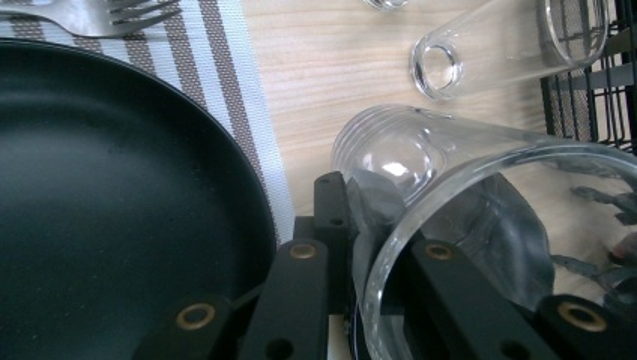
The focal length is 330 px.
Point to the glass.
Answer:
[464, 186]

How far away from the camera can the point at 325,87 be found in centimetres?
23.4

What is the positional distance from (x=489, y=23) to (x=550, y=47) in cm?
4.0

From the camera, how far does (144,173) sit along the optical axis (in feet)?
0.577

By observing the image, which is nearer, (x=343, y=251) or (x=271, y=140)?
(x=343, y=251)

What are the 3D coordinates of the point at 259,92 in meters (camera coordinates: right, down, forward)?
(-0.039, -0.057, 0.212)

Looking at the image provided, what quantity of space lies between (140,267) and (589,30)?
11.90 inches

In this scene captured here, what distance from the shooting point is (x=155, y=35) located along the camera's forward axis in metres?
0.185

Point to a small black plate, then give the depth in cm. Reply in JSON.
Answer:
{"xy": [113, 195], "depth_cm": 17.0}

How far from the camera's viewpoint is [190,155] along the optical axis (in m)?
0.180

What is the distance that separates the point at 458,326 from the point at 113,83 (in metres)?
0.177

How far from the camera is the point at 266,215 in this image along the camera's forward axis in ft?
0.615

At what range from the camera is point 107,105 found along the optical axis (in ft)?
0.534

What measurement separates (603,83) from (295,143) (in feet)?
0.907

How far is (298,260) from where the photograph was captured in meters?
0.071

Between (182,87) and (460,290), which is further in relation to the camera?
(182,87)

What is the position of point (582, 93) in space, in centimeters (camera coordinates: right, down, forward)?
(27.9, -9.2, 34.3)

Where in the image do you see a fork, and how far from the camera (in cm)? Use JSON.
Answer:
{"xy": [96, 17], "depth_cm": 17.2}

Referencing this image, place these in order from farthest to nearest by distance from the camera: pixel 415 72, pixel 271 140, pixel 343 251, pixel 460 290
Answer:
1. pixel 415 72
2. pixel 271 140
3. pixel 343 251
4. pixel 460 290

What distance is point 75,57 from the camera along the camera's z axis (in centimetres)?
14.8
